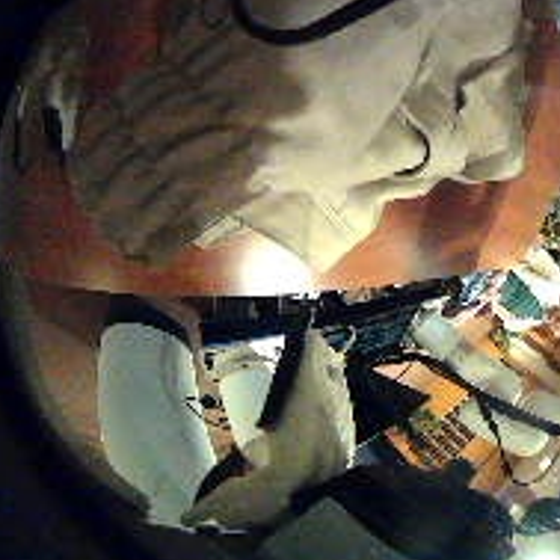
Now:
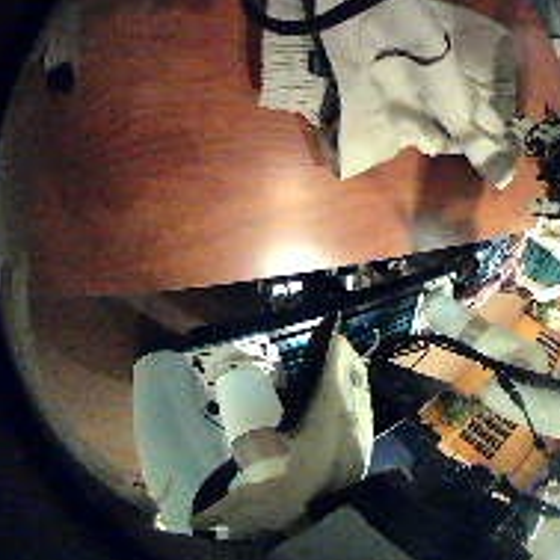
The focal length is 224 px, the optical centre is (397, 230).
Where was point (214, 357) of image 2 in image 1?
[226, 356]
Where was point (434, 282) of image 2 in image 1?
[428, 304]
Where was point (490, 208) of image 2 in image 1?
[492, 246]
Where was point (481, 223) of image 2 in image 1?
[484, 254]
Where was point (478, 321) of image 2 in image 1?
[462, 347]
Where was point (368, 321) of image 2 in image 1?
[368, 332]
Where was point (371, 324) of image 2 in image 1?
[370, 335]
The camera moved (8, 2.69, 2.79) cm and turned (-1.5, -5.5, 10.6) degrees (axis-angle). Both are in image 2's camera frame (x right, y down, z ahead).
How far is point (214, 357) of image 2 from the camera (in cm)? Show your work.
Match in image 1: (226, 356)
Lens distortion: too large to triangulate
Depth by eye ≈ 22.9 cm
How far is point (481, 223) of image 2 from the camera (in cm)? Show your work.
Match in image 1: (484, 254)
Lens distortion: small
With the camera's turn undone = (484, 254) rotated by (1.5, 5.5, -10.6) degrees = (512, 230)
Shift in x = 512 - 481 = 31 px
Pixels from centre = 512 - 397 = 115 px
Depth = (focal length · move right - pixels from centre · move ahead) / shift = (224 · 8 - 115 · 2.79) / 31 = (1792 - 320.85) / 31 = 1471.15 / 31 = 47.5 cm
